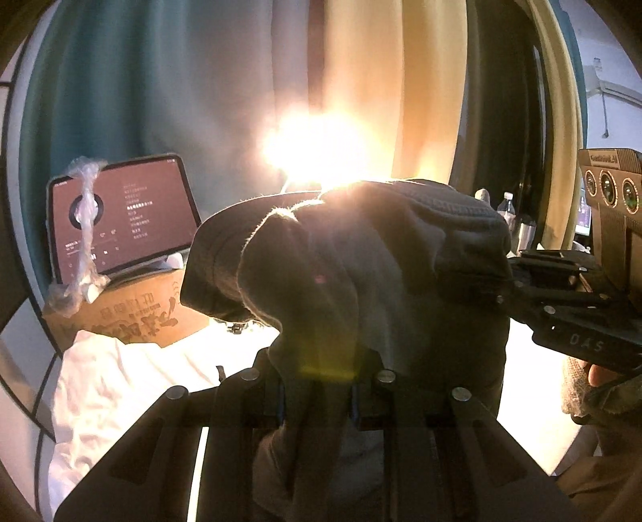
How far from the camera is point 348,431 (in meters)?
0.072

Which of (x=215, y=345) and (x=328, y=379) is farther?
(x=215, y=345)

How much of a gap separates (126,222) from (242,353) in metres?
0.260

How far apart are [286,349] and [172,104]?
1.405 feet

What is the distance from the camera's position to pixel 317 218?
101 millimetres

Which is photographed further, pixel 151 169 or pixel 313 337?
pixel 151 169

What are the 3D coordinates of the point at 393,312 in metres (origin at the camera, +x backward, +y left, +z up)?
(-0.111, -0.035, -0.022)

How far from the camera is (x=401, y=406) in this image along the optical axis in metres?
0.063

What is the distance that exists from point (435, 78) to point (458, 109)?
0.090 meters

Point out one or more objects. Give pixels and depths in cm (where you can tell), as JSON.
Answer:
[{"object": "tablet", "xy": [124, 213], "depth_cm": 26.3}, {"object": "twisted plastic wrap", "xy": [82, 225]}, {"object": "cardboard box", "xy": [133, 308], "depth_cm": 26.4}, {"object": "crumpled white cloth", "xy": [120, 385]}]

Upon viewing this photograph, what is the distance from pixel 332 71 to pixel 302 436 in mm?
513

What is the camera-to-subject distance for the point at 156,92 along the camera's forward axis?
26.6 centimetres

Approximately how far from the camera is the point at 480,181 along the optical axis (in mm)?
977

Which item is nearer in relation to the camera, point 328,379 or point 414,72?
point 328,379

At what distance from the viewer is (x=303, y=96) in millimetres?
362

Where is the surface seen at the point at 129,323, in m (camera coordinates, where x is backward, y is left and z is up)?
(-0.264, 0.266, -0.081)

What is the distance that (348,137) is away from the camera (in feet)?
1.422

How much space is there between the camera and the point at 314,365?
8.2 centimetres
